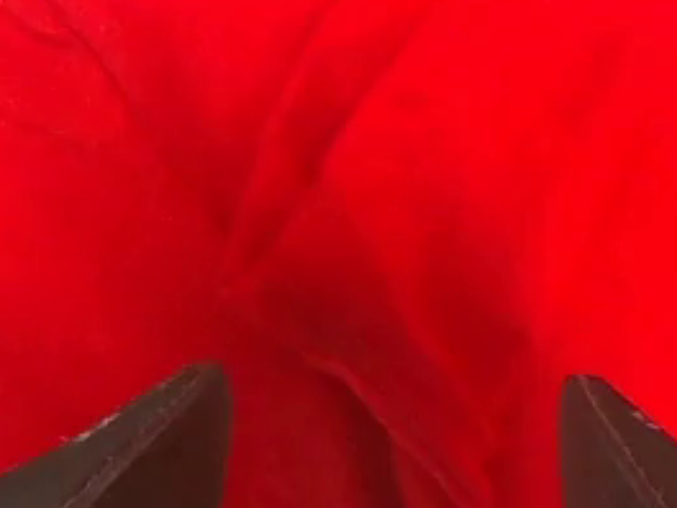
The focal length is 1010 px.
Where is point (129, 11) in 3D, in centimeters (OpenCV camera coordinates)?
(-3.2, -3.8, 16.1)

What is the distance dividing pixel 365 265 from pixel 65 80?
5.5 cm

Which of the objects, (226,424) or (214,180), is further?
(214,180)

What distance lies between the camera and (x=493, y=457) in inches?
6.47

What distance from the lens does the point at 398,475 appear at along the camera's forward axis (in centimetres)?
16.4

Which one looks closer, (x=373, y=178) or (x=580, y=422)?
(x=580, y=422)

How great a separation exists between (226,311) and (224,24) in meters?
0.046

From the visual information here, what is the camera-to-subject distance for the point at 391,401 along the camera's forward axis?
0.162 meters

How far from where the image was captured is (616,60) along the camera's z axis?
0.166 metres

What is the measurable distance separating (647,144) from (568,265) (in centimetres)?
2.5

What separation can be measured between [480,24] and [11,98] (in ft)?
0.246

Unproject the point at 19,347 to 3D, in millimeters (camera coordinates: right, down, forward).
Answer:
(-50, 15, 161)

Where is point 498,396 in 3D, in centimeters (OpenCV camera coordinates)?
(2.7, 2.4, 16.6)

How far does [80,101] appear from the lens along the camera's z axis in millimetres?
162

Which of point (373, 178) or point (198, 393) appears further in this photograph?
point (373, 178)

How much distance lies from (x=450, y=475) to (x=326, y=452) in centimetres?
2.1

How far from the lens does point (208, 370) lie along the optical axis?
5.61 inches

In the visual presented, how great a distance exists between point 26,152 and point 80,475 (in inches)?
2.88

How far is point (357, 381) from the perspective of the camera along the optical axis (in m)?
0.163

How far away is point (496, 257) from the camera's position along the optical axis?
0.164m

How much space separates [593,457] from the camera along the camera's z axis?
0.105 meters
